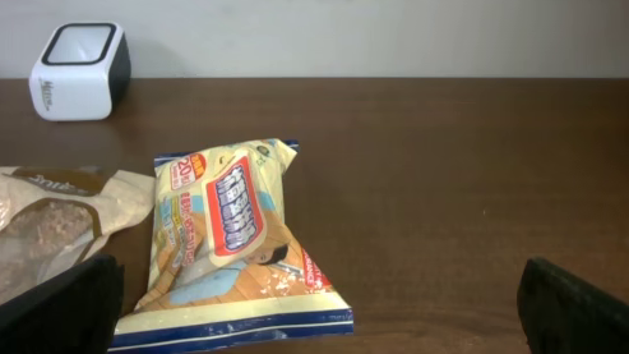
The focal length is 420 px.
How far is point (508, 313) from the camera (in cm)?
28.3
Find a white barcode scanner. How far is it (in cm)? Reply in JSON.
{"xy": [81, 74], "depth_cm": 48.1}
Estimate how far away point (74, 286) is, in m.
0.077
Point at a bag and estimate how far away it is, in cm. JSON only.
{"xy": [239, 286], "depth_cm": 23.4}
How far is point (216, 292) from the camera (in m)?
0.232
